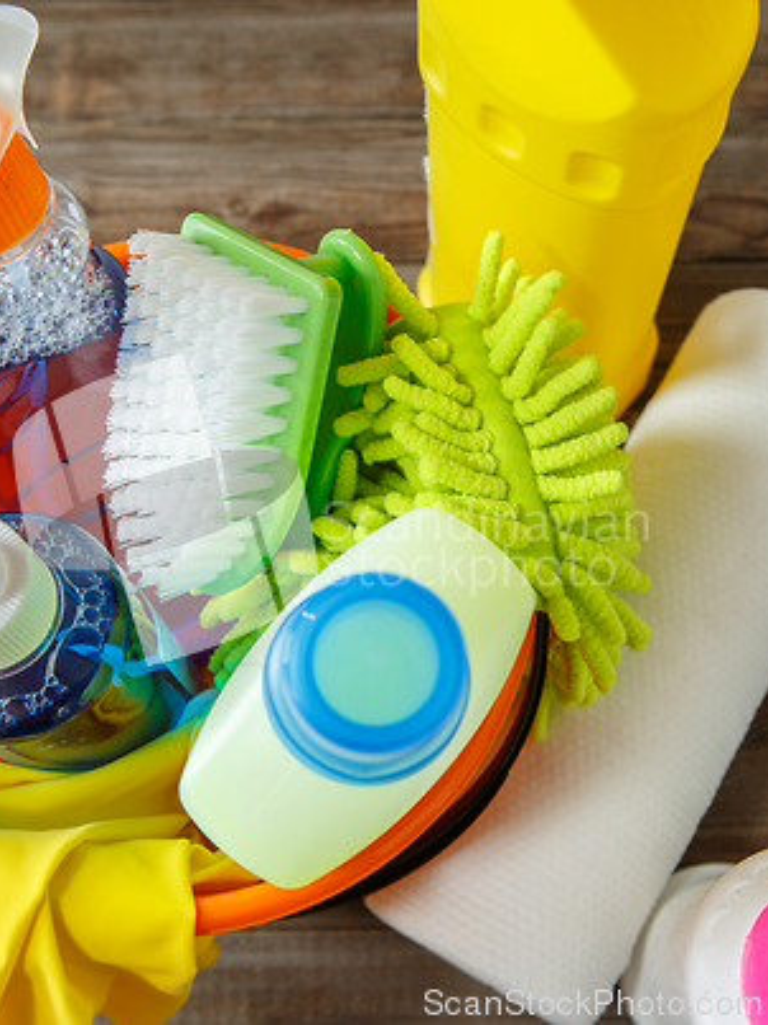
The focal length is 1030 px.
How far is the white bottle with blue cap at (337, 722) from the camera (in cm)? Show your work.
Edge pixels: (489, 541), (223, 853)
Physical size ≈ 11.5 cm
Apparent size = √((489 - 223)² + (853 - 541)²) = 410 px
Depth = focal length × physical size / apparent size = 1030 × 11.5 / 410 = 28.9 cm
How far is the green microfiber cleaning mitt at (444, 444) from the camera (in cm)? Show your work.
Edge pixels: (536, 278), (536, 737)
Physical size ≈ 16.0 cm
Apparent size = 737 - 278 = 459 px
Depth = focal length × physical size / apparent size = 1030 × 16.0 / 459 = 35.9 cm
